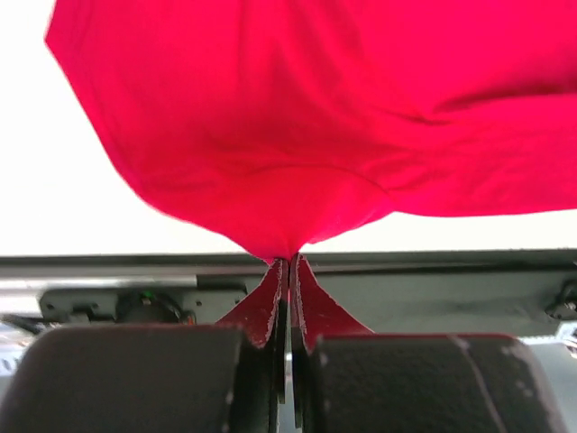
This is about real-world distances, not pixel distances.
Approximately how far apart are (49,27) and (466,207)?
1.238 ft

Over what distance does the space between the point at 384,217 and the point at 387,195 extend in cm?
4.5

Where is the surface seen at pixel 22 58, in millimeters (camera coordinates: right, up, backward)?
(-193, 114, -250)

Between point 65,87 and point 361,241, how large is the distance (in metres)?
0.29

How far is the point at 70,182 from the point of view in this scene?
297 millimetres

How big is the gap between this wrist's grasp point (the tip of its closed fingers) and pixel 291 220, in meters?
0.17

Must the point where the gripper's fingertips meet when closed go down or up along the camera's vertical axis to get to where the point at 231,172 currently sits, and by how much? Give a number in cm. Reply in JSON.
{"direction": "up", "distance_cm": 5.7}

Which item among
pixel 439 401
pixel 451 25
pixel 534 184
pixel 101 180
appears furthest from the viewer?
pixel 534 184

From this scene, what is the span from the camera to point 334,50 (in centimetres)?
27.0

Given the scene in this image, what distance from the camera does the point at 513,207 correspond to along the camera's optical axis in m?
0.35

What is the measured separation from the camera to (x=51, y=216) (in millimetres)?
308

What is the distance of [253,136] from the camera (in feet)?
0.96

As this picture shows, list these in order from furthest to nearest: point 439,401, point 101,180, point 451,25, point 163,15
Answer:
point 101,180
point 451,25
point 163,15
point 439,401

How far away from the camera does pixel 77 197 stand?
0.30 meters

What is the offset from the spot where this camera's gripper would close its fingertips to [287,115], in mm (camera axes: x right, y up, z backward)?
(-3, 103, -139)

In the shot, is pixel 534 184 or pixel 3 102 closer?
pixel 3 102

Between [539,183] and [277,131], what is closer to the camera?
[277,131]

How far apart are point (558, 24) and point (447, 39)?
0.10 meters

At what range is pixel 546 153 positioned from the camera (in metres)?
0.33

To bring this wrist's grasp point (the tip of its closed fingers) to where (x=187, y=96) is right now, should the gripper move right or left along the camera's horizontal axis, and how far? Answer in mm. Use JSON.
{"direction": "left", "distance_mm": 80}

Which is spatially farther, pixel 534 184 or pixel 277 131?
pixel 534 184

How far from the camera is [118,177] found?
30.2cm

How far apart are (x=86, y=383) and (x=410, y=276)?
412 millimetres

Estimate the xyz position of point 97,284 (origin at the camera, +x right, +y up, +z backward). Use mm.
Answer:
(-194, -66, -348)

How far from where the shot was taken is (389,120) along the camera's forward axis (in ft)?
0.99

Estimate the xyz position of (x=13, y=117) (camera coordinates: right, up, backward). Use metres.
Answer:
(-0.214, 0.077, -0.267)

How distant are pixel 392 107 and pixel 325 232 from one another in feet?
0.41
